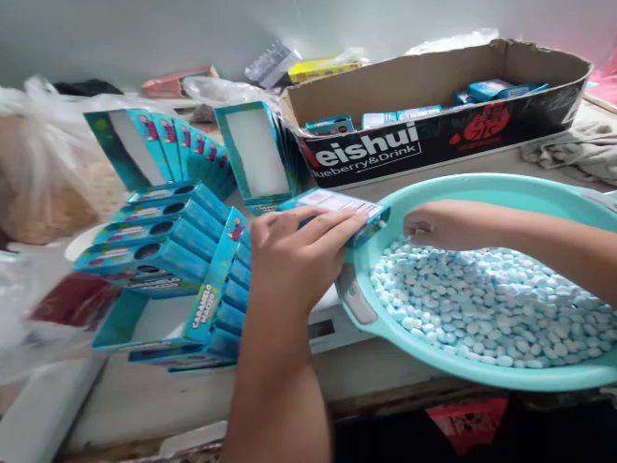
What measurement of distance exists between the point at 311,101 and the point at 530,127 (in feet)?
1.560

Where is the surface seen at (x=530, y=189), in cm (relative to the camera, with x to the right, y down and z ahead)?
(27.0, -6.9, 31.2)

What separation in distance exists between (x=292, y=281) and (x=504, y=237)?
0.630 ft

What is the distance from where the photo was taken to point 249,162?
0.592 metres

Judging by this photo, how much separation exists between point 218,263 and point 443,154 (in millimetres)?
422

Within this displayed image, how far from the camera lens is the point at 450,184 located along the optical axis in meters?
0.357

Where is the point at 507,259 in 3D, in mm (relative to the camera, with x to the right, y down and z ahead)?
(240, 45, 320)

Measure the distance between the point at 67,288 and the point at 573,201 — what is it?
2.259 feet

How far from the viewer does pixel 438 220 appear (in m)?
0.280

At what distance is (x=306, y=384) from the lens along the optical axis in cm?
27.2

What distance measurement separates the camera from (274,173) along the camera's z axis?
567 mm

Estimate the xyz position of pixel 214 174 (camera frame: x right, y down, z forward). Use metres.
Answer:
(-0.175, -0.152, 0.637)

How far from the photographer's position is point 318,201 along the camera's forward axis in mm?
330

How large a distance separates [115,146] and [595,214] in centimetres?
71.8

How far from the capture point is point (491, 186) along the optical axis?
33.8 cm

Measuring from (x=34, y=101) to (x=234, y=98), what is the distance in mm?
400

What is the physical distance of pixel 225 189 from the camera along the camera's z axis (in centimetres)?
67.0

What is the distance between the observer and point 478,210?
0.251m
